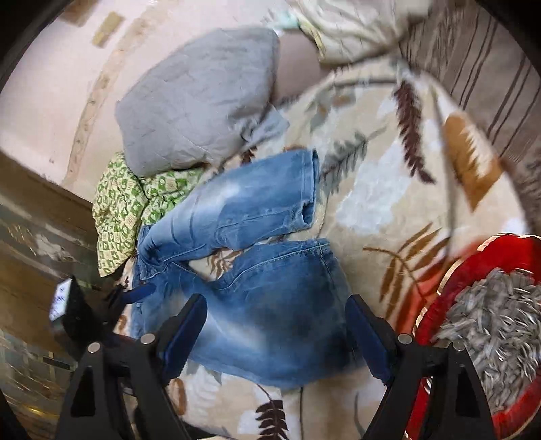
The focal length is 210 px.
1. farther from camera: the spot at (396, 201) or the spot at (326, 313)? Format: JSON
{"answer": "spot at (396, 201)"}
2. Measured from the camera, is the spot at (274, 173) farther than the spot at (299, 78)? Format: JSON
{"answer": false}
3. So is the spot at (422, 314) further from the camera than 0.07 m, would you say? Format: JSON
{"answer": true}
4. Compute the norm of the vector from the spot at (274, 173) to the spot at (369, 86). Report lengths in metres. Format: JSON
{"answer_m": 0.265}
